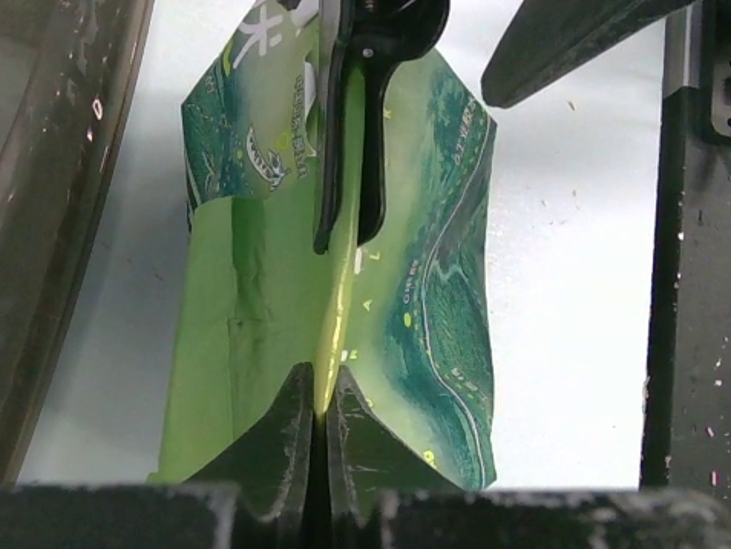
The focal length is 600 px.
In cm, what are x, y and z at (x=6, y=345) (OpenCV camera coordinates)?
(-13.6, 2.7, 21.7)

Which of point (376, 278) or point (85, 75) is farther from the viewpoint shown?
point (85, 75)

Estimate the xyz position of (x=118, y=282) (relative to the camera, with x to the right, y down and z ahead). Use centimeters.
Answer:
(-12.7, 0.4, 30.1)

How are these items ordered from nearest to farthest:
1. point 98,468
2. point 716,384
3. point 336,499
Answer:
point 336,499 → point 98,468 → point 716,384

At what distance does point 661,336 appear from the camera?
1.216 ft

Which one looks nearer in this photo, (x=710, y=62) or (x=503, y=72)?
(x=503, y=72)

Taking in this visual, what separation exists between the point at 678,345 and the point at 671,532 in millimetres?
375

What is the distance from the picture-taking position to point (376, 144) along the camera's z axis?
143 millimetres

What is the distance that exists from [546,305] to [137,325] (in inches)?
9.00

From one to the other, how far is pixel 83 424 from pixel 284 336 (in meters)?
0.190

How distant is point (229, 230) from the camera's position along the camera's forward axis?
0.174 m

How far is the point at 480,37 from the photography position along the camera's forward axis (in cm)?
37.3

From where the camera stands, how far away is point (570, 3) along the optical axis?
122mm

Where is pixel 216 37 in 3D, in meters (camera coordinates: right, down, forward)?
(-0.084, -0.133, 0.335)

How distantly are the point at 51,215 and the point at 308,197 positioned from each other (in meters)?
0.136

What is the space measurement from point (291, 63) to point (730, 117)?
336mm

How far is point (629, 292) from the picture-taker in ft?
1.209

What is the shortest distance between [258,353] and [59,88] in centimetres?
15.0

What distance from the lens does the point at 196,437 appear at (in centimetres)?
15.7

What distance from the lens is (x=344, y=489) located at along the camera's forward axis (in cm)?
7.6

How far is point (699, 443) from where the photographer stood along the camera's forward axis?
1.179 feet

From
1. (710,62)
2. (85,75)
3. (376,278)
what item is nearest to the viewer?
(376,278)
